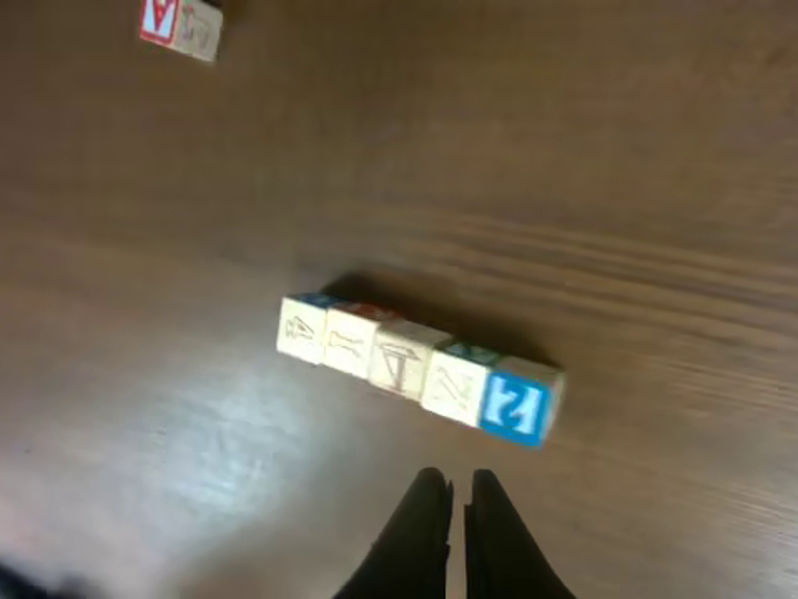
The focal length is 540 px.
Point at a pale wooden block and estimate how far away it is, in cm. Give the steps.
Position in the image: (404, 341)
Opposite edges: (392, 392), (417, 325)
Apparent span = sqrt((417 - 392)**2 + (392 - 325)**2) = 72 px
Actual span ~ 3.5 cm
Depth = focal length * actual span / apparent span = 540 * 3.5 / 72 = 26.2 cm
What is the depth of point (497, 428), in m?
0.245
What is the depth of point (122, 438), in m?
0.394
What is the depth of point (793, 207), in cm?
21.9
